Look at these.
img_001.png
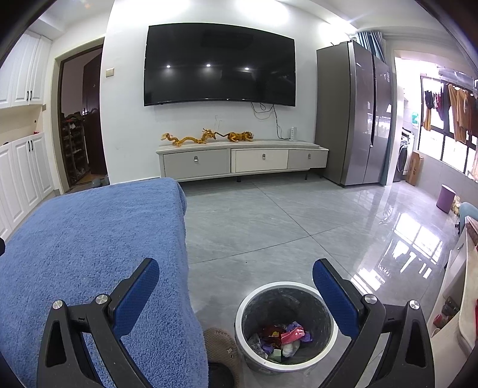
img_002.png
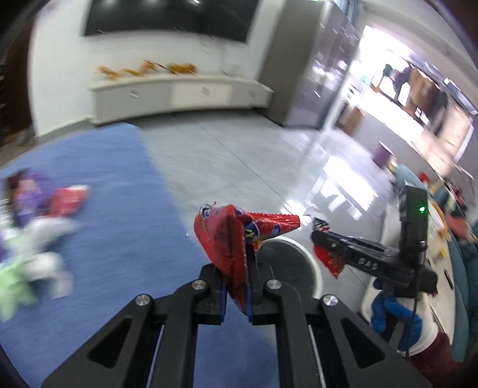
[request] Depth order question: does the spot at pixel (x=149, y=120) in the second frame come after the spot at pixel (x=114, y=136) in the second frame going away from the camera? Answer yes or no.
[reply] yes
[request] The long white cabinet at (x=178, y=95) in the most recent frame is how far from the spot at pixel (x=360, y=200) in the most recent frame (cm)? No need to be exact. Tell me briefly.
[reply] Around 180 centimeters, point to point.
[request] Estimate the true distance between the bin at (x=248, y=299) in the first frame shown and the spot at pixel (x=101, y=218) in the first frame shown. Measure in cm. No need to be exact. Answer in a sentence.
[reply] My estimate is 41 centimeters.
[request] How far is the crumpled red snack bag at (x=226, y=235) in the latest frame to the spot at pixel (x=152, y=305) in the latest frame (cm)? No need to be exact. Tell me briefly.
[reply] Straight line: 5 centimeters.
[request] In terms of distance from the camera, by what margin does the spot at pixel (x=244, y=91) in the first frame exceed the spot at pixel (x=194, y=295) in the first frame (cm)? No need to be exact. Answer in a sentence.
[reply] The spot at pixel (x=244, y=91) in the first frame is 85 centimeters farther back.
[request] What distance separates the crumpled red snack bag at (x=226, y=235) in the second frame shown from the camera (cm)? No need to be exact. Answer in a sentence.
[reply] The camera is 9 centimeters from the crumpled red snack bag at (x=226, y=235) in the second frame shown.
